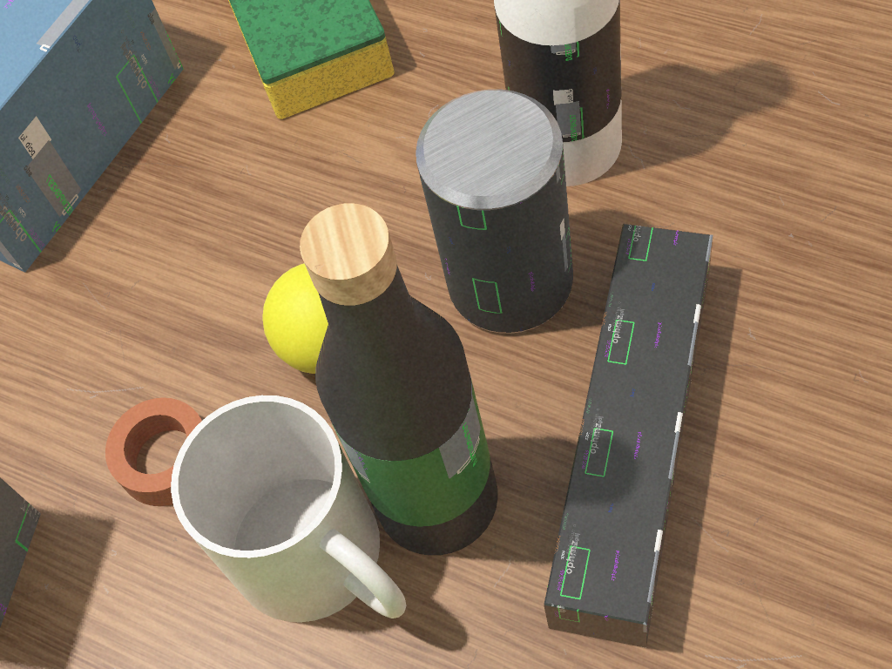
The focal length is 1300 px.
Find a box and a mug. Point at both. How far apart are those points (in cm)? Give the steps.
Box: pixel (630, 438), depth ~ 59.4 cm
Mug: pixel (270, 498), depth ~ 63.9 cm
Gap in the image plane ~ 17.3 cm
Depth gap = 63.9 - 59.4 = 4.5 cm
Total distance = sqrt(gap in the image plane**2 + depth gap**2) = sqrt(17.3**2 + 4.5**2) = 17.9 cm
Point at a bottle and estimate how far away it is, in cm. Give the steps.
Pixel: (397, 388)
Edges: (320, 397), (466, 360)
Size in pixels = sqrt((466 - 320)**2 + (397 - 360)**2) = 151 px
Actual size ~ 5.8 cm
Distance from the camera = focal length * actual size / size in pixels = 1300 * 5.8 / 151 = 49.9 cm
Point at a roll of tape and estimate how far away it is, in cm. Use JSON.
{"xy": [134, 438], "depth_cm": 65.7}
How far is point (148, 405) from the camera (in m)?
0.66
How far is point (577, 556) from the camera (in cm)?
57.0
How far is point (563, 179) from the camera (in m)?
0.59
